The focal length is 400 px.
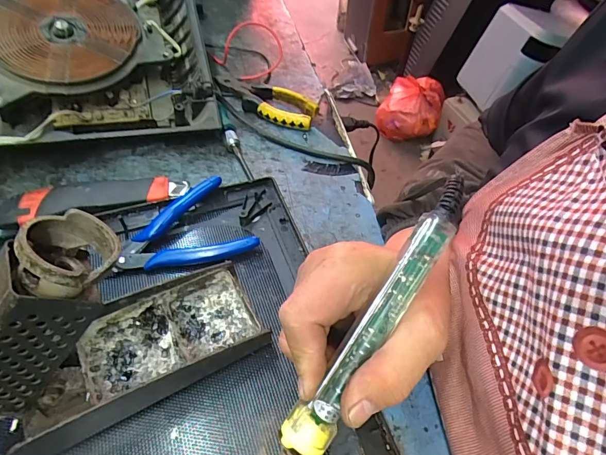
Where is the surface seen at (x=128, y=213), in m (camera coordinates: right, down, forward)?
(-0.155, -0.013, 0.358)

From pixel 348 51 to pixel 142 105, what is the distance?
7.163 ft

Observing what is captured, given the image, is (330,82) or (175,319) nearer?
(175,319)

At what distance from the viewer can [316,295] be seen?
208 mm

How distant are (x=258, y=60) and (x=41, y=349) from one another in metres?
0.471

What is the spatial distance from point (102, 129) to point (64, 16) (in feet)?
0.417

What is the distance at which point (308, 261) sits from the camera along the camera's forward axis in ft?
0.793

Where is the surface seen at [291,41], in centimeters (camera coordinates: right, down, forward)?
(-1.8, -28.5, 61.7)

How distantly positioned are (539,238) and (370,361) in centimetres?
10.3

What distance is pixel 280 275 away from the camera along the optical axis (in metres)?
0.333

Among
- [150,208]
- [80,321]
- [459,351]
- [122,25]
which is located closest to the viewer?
[80,321]

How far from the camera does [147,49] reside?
17.43 inches

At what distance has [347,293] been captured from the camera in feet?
0.698

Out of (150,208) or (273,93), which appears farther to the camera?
(273,93)

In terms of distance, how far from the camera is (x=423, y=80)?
5.626 feet

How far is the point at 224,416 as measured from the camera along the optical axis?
264 mm

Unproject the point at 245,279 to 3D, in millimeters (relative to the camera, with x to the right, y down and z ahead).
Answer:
(-47, 43, 328)

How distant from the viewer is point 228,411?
266 mm

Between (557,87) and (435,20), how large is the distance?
73.33 inches

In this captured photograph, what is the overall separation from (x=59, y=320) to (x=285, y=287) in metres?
0.169

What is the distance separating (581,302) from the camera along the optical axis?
0.168 m

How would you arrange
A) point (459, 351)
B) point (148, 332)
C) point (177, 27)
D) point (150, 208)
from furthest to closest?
1. point (177, 27)
2. point (150, 208)
3. point (148, 332)
4. point (459, 351)

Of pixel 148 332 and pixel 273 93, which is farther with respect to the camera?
pixel 273 93
